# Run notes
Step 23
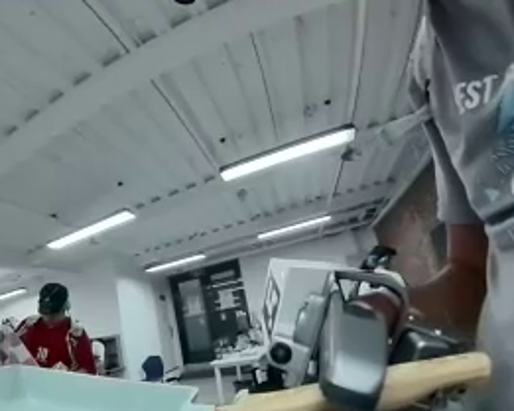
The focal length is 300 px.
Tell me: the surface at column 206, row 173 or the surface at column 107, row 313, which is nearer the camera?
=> The surface at column 206, row 173
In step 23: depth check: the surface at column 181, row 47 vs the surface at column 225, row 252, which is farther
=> The surface at column 225, row 252
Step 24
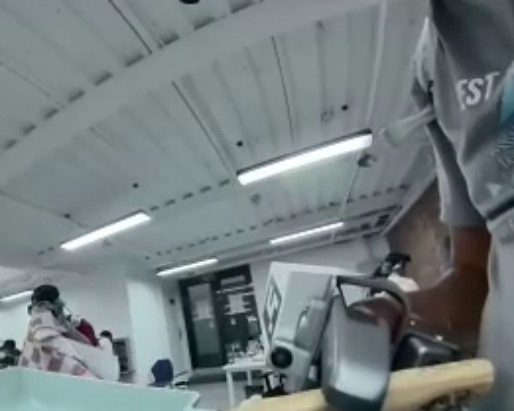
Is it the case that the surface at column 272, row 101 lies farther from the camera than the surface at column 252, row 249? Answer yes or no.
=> No
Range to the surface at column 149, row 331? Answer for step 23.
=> 15.0 feet
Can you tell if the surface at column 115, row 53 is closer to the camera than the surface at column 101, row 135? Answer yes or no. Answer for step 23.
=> Yes
